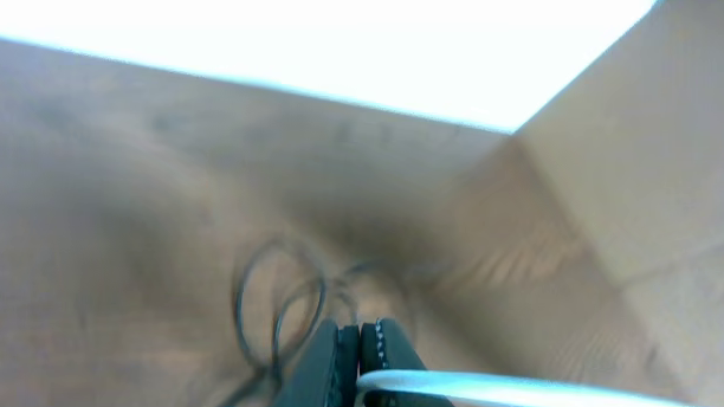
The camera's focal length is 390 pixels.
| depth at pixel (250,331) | 0.340 m |
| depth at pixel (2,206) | 0.293 m |
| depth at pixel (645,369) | 0.658 m |
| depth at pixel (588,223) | 0.814 m |
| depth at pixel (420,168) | 0.643 m |
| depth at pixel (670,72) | 0.704 m |
